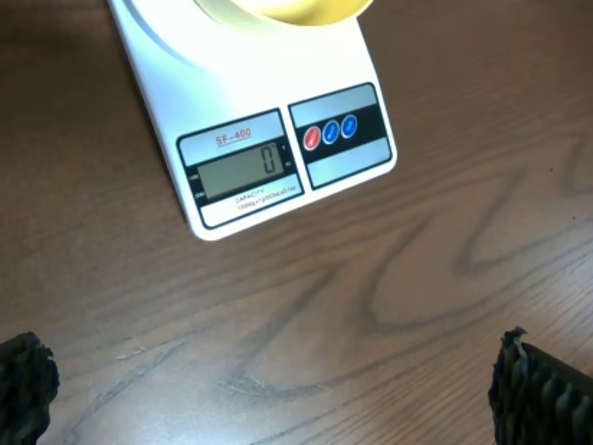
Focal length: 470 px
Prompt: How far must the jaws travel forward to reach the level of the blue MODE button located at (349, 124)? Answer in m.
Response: 0.228 m.

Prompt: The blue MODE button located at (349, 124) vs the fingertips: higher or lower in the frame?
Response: Higher.

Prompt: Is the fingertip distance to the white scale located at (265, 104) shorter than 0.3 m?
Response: Yes.

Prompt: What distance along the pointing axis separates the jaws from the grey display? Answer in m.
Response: 0.189 m.

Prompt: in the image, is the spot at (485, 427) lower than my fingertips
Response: Yes.

